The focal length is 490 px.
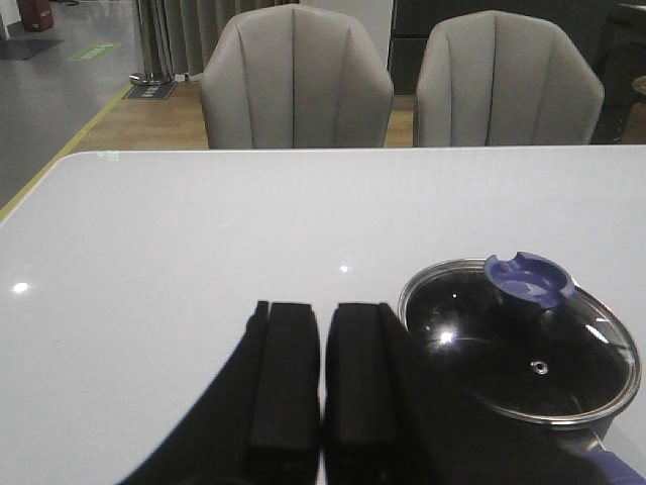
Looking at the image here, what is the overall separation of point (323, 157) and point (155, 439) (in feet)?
1.848

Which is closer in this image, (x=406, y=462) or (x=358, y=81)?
(x=406, y=462)

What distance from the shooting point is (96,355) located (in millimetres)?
459

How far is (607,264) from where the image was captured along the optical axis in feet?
1.990

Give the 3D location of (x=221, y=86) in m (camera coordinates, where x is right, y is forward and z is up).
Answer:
(-0.247, 1.199, 0.322)

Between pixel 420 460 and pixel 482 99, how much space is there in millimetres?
1381

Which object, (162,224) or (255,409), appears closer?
(255,409)

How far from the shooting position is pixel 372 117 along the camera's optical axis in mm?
1262

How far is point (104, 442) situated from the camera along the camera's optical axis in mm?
384

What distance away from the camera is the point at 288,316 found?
0.350ft

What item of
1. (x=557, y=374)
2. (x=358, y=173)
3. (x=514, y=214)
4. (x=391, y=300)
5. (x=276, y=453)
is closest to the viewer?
(x=276, y=453)

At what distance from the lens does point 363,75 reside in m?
1.247

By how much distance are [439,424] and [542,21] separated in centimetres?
146.6

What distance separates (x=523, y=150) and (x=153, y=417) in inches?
30.25

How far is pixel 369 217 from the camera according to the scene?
688 mm

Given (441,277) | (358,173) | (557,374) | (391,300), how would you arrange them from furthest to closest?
1. (358,173)
2. (391,300)
3. (441,277)
4. (557,374)

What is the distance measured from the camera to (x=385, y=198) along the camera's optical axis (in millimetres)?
736

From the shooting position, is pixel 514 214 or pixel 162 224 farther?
pixel 514 214

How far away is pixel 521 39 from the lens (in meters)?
1.301

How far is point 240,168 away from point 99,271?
309 millimetres

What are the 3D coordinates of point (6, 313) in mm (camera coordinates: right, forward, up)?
(-319, 501, -94)

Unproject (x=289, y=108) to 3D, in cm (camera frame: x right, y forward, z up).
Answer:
(-9.3, 133.4, 30.0)

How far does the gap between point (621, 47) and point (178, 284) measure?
2185 millimetres
